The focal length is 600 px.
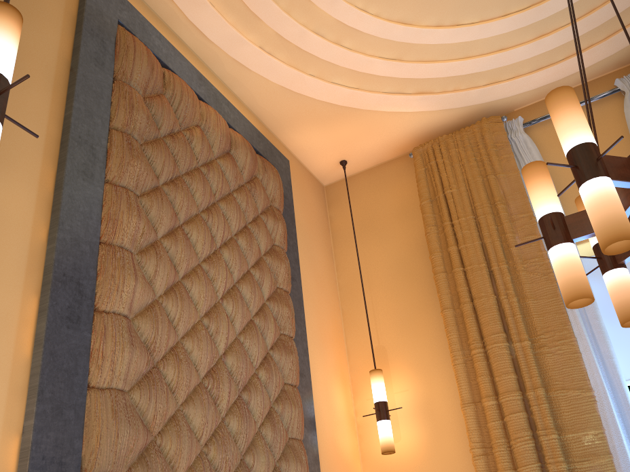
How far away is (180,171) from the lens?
9.93 ft

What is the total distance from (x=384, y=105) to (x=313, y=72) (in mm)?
610

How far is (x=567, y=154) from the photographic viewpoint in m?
1.73

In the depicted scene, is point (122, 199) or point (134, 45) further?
point (134, 45)

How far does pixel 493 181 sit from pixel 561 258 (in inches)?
90.6

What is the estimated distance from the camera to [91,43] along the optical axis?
2744 mm

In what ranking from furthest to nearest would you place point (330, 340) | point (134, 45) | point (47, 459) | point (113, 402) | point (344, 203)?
point (344, 203) > point (330, 340) > point (134, 45) > point (113, 402) > point (47, 459)

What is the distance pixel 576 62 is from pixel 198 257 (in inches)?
115

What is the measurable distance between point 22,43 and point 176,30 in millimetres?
1298

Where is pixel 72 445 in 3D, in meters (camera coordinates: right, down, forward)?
(-0.78, 0.68, 1.93)

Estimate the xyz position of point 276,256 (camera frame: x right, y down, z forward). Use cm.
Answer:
(-23, 12, 363)

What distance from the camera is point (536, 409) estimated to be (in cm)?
339

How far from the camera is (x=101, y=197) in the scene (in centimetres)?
245

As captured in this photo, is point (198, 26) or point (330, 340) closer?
point (198, 26)

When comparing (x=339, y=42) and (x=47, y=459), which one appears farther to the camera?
(x=339, y=42)

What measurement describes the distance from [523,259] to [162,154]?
2.34 metres

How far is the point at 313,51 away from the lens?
3804mm

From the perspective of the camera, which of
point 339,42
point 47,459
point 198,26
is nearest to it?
point 47,459

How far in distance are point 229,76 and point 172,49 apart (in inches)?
23.0

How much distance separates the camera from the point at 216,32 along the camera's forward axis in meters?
3.60

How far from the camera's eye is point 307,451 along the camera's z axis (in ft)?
10.7

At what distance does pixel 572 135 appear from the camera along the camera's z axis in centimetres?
173

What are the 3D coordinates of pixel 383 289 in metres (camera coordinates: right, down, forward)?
(0.50, 0.40, 4.42)
